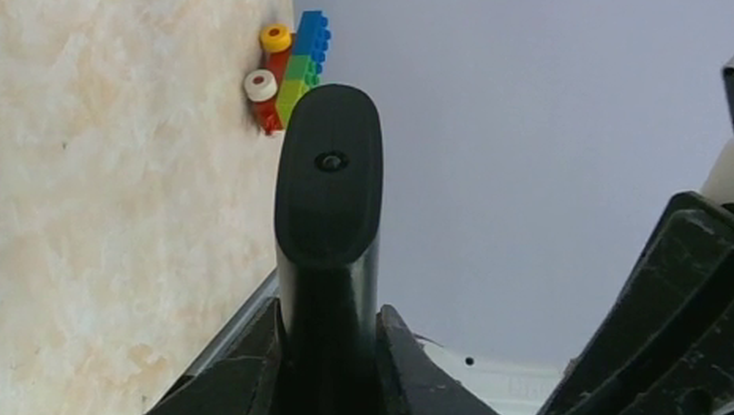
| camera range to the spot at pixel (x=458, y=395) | 10 cm. |
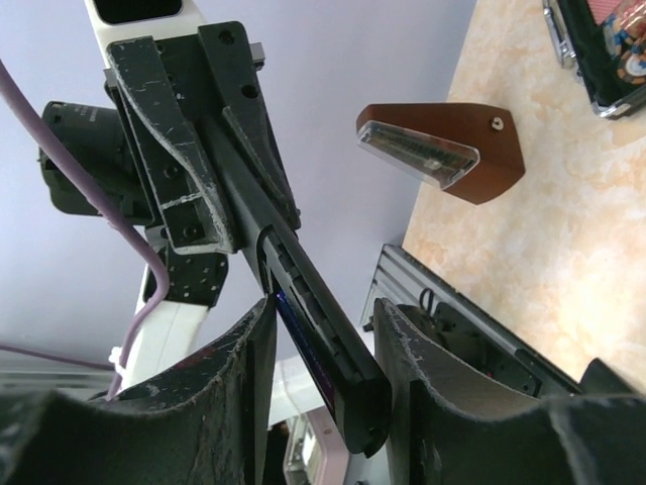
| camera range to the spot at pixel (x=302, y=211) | 75 cm. |
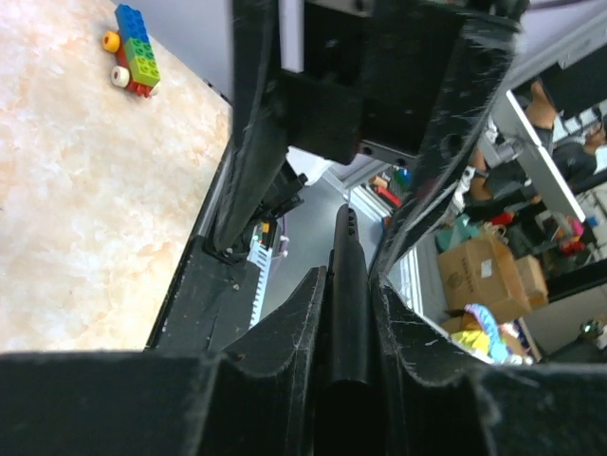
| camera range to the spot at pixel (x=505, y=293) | 268 cm. |
